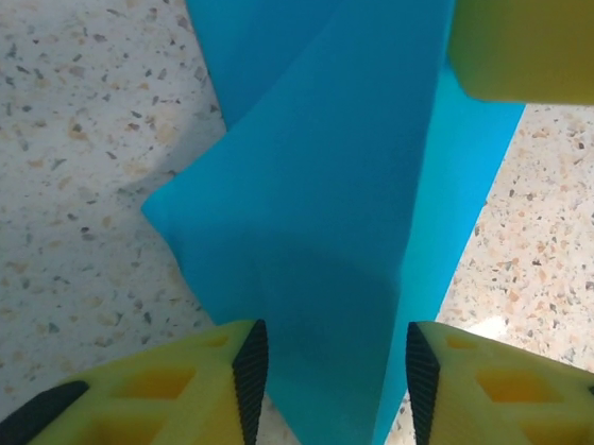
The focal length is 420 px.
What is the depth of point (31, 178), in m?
0.098
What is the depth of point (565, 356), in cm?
12.5
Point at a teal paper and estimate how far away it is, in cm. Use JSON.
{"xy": [260, 222], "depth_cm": 9.7}
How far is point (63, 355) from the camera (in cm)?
9.6
